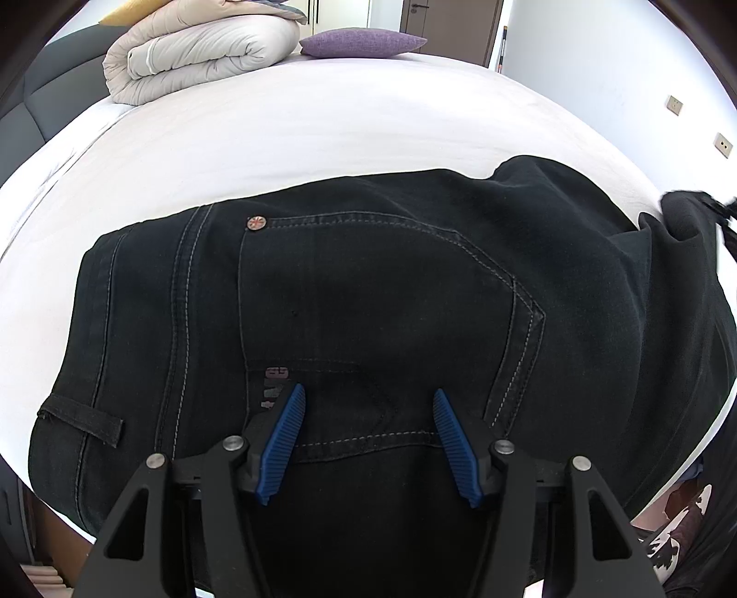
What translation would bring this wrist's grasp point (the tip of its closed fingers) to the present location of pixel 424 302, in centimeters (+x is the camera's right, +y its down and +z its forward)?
(2.5, -4.3, 0.1)

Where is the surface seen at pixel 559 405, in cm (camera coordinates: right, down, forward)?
(9.6, 4.4, 11.7)

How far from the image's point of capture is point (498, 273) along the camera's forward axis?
139mm

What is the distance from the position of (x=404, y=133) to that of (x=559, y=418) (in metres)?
0.303

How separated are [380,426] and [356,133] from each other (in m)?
0.281

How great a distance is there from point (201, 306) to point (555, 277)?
197mm

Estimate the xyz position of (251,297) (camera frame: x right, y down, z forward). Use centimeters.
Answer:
(-5.8, -1.1, 12.7)

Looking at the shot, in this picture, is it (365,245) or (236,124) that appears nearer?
(365,245)

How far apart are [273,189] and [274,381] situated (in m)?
0.150

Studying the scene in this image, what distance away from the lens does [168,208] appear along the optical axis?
0.180 meters

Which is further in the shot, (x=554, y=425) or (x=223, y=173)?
(x=223, y=173)

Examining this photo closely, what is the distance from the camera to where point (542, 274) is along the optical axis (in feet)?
0.470

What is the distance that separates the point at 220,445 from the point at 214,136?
1.167 ft

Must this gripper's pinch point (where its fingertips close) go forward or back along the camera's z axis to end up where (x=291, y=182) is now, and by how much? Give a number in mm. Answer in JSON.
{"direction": "forward", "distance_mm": 65}

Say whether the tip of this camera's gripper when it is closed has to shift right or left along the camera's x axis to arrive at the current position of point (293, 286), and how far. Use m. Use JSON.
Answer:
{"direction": "left", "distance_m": 0.037}

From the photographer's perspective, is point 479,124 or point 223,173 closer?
point 223,173

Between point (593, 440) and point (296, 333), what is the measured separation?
0.544 ft

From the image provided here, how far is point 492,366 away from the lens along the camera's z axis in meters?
0.124

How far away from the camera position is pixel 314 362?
4.85 inches

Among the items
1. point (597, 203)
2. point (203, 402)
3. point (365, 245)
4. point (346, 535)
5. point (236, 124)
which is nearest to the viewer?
point (346, 535)

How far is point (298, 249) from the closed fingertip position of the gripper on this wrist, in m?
0.079

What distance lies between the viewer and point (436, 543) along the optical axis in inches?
3.50

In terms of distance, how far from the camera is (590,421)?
4.42 inches

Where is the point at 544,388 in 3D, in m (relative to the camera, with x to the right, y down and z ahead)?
(0.086, 0.034, 0.120)

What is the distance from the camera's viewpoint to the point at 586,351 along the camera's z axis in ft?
0.418

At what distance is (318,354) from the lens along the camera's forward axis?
4.89 inches

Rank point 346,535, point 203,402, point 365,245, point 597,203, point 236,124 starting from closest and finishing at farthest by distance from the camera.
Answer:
point 346,535 < point 203,402 < point 365,245 < point 597,203 < point 236,124
